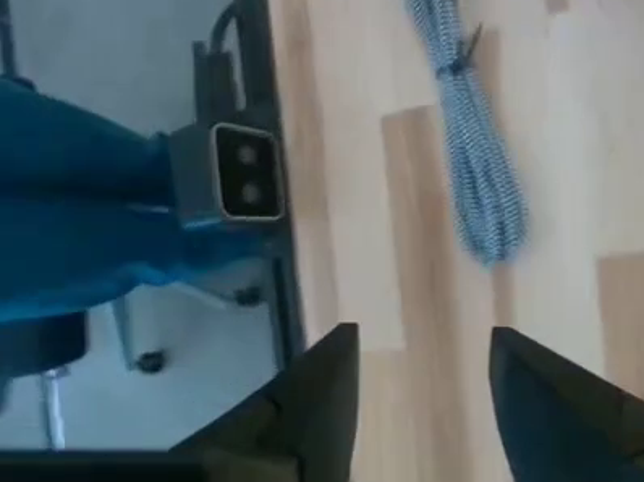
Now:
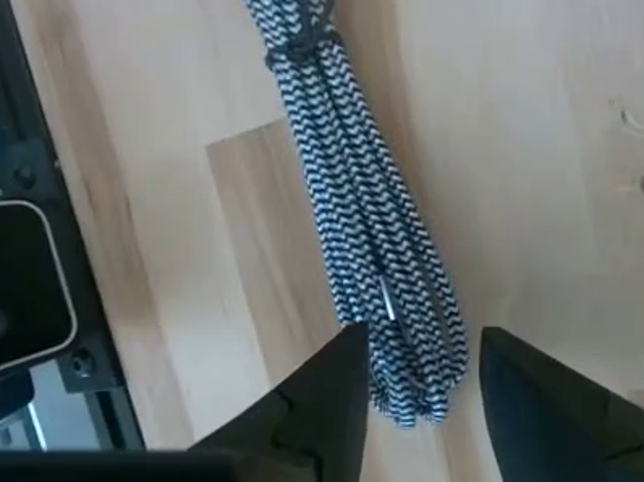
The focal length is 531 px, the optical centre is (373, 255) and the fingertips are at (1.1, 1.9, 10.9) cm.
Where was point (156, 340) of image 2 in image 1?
[322, 225]
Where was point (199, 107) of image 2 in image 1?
[379, 96]
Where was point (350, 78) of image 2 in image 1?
[477, 92]
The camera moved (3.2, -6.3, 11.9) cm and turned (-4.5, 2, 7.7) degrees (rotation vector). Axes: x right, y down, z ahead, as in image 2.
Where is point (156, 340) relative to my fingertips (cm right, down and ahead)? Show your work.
Same point in image 1: (322, 225)
Lens distortion: small
With the camera's turn undone = (322, 225) rotated by (4.5, -2, -7.7) degrees = (296, 191)
Disparity in y = 191 - 340 = -149 px
Pixels from centre = 191 - 255 = -64 px
Depth = (focal length * move down - pixels from centre * move ahead) / disparity = (531 * (-6.3) - (-64) * 11.9) / (-149) = (-3345.3 - (-761.6)) / (-149) = -2583.7 / (-149) = 17.3 cm
Right of the camera = (x - centre x) * depth / focal length = (156 - 373) * 17.3 / 531 = -7.1 cm
Down from the camera = (y - centre y) * depth / focal length = (340 - 255) * 17.3 / 531 = 2.8 cm
From the fingertips = (right, down, depth) - fingertips = (-7.1, 2.8, 17.3) - (1.1, 1.9, 10.9) = (-8.2, 0.9, 6.4) cm
Would closing now pinch that exact spot? no
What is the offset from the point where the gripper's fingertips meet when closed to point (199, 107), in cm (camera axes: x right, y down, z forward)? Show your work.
Same point in image 1: (379, 96)
Lens distortion: small
With the camera's turn undone = (379, 96) rotated by (4.5, -2, -7.7) degrees = (336, 51)
Disparity in x = 336 - 199 = 137 px
Pixels from centre = 336 - 373 = -37 px
Depth = (focal length * move right - pixels from centre * move ahead) / disparity = (531 * 3.2 - (-37) * 11.9) / 137 = (1699.2 - (-440.3)) / 137 = 2139.5 / 137 = 15.6 cm
Right of the camera = (x - centre x) * depth / focal length = (199 - 373) * 15.6 / 531 = -5.1 cm
Down from the camera = (y - centre y) * depth / focal length = (107 - 255) * 15.6 / 531 = -4.3 cm
From the fingertips = (right, down, depth) - fingertips = (-5.1, -4.3, 15.6) - (1.1, 1.9, 10.9) = (-6.2, -6.2, 4.7) cm
Would closing now pinch that exact spot? no
